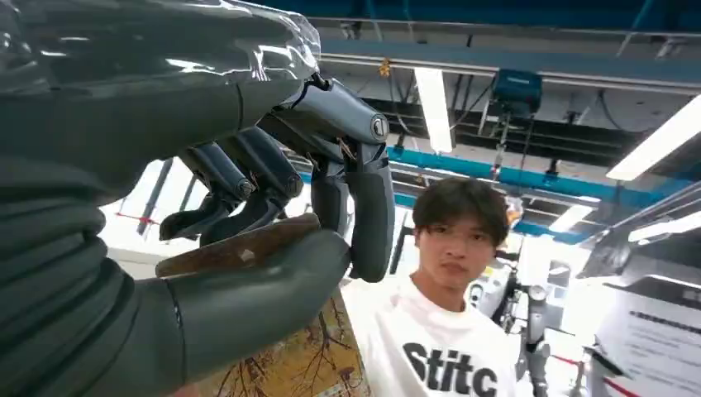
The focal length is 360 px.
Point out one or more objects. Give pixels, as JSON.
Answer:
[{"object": "thin brown-edged card", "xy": [236, 248]}]

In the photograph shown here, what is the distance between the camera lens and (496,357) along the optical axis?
754mm

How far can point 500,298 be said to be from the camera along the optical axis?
171.8 centimetres

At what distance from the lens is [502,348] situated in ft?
2.543

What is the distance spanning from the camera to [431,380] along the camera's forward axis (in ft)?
2.306

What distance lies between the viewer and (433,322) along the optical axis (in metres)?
0.763

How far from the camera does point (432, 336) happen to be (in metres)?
0.750

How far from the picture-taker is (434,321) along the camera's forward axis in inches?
30.03

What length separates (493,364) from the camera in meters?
0.742
